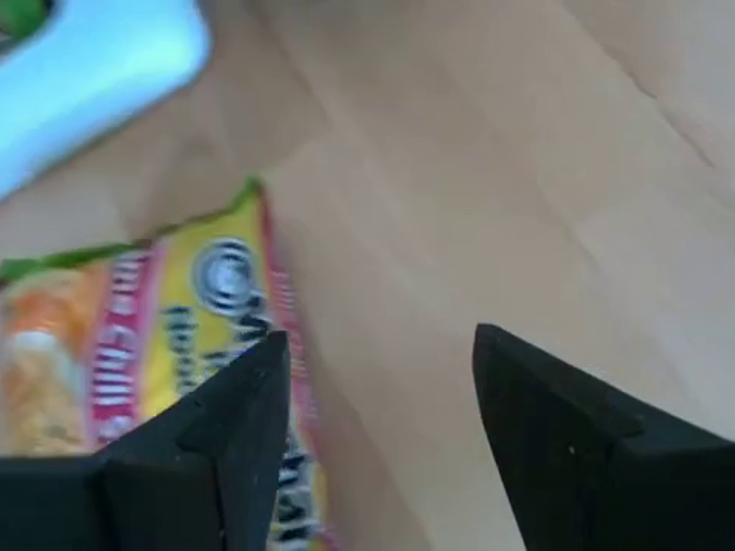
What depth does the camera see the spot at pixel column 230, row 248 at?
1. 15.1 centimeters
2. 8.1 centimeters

1

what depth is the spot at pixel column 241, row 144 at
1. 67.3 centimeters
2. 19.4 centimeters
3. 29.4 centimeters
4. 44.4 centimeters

2

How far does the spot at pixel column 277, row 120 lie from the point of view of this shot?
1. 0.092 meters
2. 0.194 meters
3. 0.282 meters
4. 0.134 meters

2

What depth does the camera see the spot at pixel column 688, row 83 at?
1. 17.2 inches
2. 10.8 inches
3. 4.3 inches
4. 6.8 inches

4

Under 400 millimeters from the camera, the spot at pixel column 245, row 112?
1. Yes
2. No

1

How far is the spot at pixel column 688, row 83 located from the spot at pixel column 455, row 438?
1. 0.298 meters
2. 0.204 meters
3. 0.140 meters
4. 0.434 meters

3

